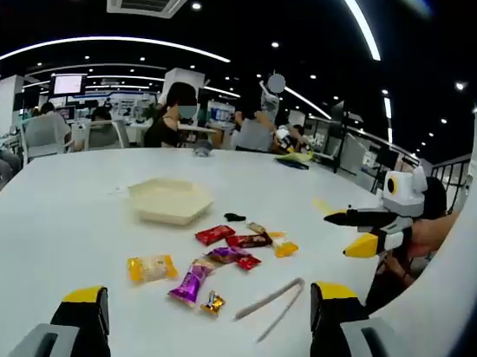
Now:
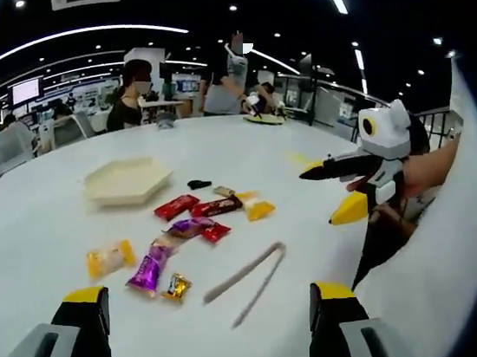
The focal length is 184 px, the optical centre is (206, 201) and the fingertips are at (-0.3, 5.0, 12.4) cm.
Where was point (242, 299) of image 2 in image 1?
[266, 321]
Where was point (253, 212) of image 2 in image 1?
[280, 250]
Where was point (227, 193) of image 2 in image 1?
[259, 230]
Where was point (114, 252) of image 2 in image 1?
[158, 264]
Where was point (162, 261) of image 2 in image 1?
[202, 279]
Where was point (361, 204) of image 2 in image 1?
[372, 243]
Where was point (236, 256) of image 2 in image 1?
[264, 284]
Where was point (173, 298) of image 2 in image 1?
[210, 311]
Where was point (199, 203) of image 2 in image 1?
[235, 234]
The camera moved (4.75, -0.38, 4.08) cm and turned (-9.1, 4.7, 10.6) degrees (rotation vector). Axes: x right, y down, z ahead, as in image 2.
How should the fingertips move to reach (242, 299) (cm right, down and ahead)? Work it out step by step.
Same point in image 1: (266, 321)
Lens distortion: too large to triangulate
Estimated depth ≈ 19.3 cm
Right of the camera ≈ 4.3 cm
Down from the camera ≈ 11.6 cm
Offset = (right, down, depth) − fingertips = (4.3, 11.6, 19.3) − (-0.3, 5.0, 12.4) = (4.6, 6.6, 6.9) cm
Would the fingertips close on that exact spot? no
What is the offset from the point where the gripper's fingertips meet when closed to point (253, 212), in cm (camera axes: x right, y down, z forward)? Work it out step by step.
Same point in image 1: (280, 250)
Lens distortion: too large to triangulate
Estimated depth ≈ 32.0 cm
Right of the camera ≈ 8.4 cm
Down from the camera ≈ 2.0 cm
Offset = (right, down, depth) − fingertips = (8.4, 2.0, 32.0) − (-0.3, 5.0, 12.4) = (8.7, -3.0, 19.6) cm
Would the fingertips close on that exact spot? no
